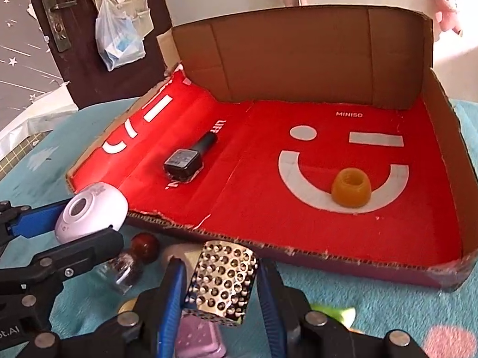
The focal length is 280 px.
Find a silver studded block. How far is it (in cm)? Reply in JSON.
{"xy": [223, 278], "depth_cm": 10.9}
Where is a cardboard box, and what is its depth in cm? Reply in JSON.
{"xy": [315, 58], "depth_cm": 32.0}
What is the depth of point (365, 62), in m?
0.292
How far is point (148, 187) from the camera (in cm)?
31.3
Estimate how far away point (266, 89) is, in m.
0.386
